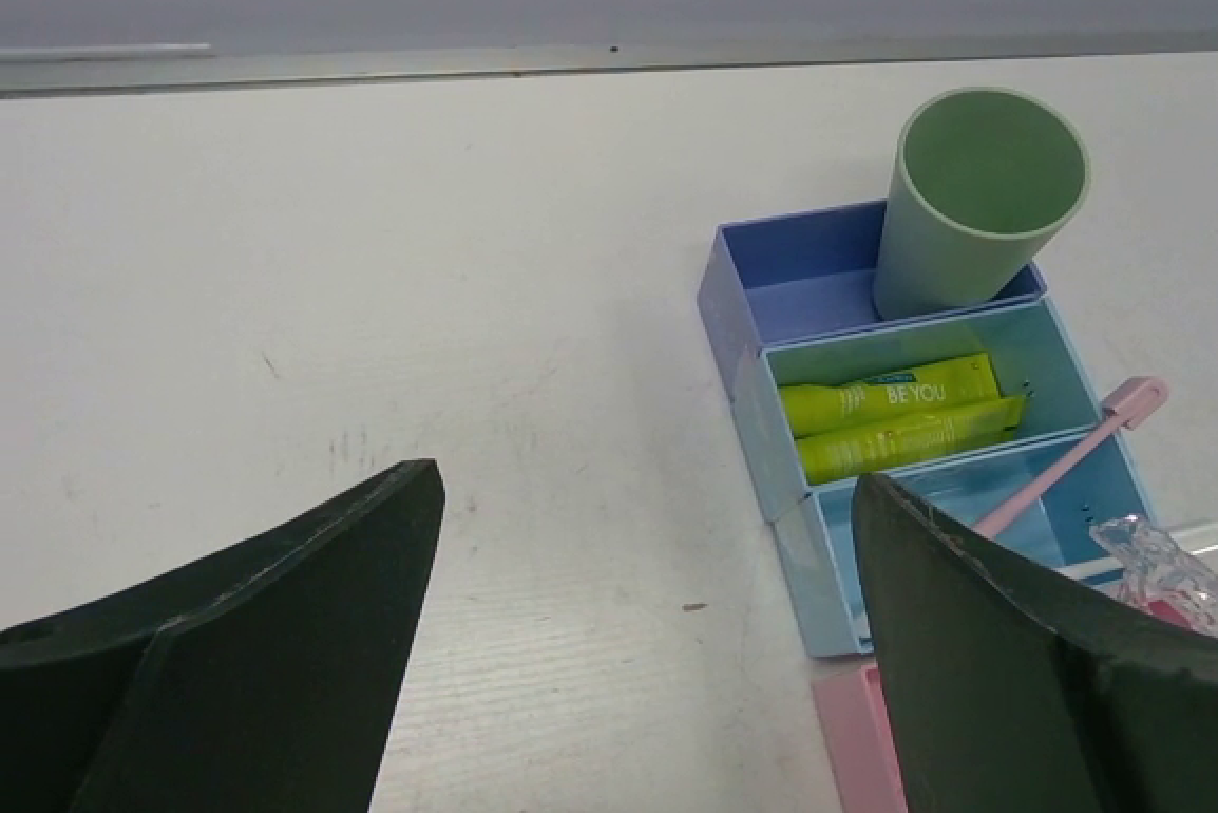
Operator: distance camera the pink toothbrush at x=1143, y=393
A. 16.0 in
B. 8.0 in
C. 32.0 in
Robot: A
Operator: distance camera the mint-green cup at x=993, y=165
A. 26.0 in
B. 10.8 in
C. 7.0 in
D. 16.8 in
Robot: D
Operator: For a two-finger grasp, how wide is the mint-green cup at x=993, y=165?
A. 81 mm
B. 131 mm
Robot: A
